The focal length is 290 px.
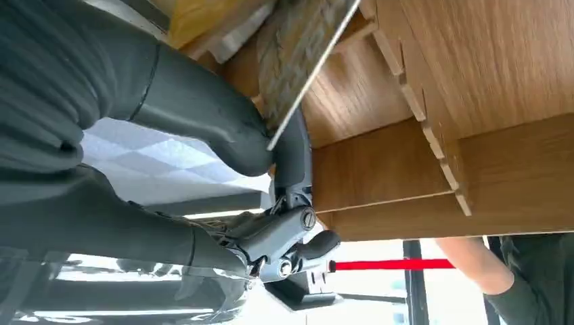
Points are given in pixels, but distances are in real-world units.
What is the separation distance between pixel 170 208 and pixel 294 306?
3.25 m

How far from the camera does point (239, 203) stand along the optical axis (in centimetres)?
342.4

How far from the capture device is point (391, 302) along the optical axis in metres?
3.09

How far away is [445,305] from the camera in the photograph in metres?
2.78

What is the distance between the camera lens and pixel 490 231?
165mm

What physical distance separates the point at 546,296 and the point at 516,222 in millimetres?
789

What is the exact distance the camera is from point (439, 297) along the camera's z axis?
2827 millimetres

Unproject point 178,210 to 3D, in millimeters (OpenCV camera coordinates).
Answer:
(-1439, 609, 3839)

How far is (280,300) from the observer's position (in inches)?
43.01

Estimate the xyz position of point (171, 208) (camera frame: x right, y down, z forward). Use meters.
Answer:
(-1.552, 0.582, 3.898)

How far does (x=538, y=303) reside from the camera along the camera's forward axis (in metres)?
0.71

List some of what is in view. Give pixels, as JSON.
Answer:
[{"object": "thin flat card", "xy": [305, 61]}]

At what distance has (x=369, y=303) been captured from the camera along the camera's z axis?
320.0 centimetres
